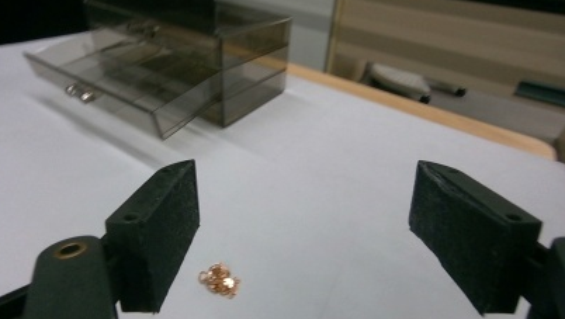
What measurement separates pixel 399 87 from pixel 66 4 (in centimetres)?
165.2

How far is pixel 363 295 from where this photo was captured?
0.666 ft

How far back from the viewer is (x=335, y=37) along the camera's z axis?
4.742 ft

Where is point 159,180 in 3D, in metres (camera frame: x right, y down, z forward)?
(-0.033, 0.006, 0.082)

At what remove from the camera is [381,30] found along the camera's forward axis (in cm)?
133.6

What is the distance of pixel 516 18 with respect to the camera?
108.5 centimetres

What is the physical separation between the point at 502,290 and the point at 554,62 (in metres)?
1.424

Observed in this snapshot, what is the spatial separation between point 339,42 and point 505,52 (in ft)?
2.180

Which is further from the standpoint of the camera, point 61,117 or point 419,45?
point 419,45

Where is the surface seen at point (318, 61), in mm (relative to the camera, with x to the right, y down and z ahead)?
(178, -490, 1520)

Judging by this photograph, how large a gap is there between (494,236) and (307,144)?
274 mm

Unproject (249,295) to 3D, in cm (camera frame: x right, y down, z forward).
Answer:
(-2.1, 8.8, 19.8)

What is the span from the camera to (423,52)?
1289 mm

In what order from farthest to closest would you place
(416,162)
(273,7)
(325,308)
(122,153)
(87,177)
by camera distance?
1. (273,7)
2. (416,162)
3. (122,153)
4. (87,177)
5. (325,308)

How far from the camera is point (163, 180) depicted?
0.082 m

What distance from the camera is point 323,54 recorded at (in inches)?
58.64

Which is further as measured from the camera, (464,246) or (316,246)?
(316,246)

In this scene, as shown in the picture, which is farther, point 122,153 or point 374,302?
point 122,153

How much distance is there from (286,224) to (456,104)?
198.8 centimetres

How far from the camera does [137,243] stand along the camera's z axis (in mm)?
64

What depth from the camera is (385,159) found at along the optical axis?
1.078 ft

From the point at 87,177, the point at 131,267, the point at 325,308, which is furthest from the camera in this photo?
the point at 87,177

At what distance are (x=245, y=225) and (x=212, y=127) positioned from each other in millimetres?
151
